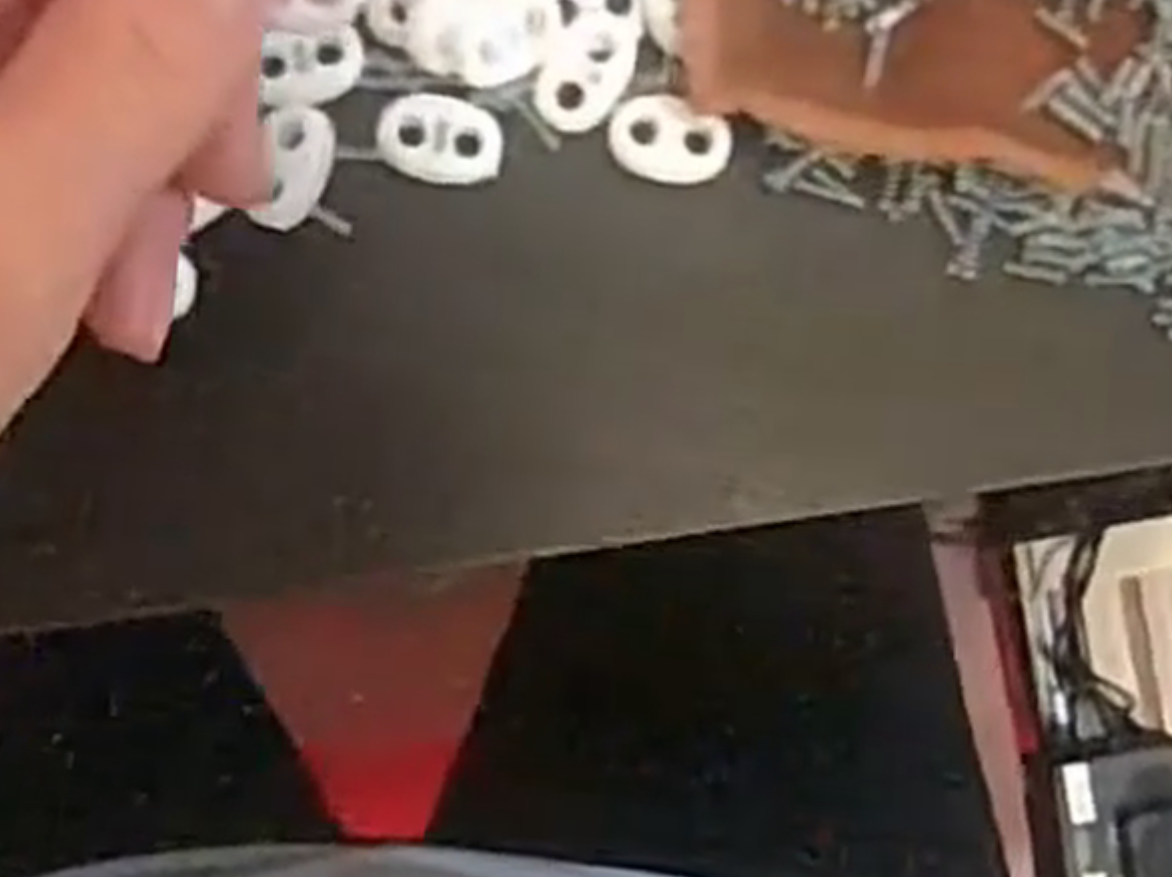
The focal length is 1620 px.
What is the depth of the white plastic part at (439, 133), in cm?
29.4
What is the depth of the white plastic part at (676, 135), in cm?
29.9
